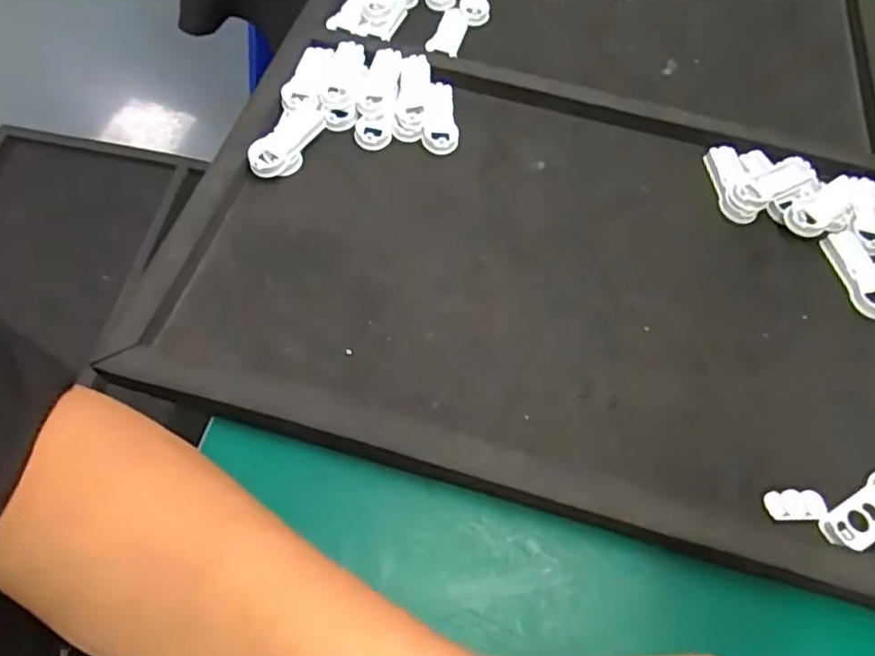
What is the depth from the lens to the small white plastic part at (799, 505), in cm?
31.3
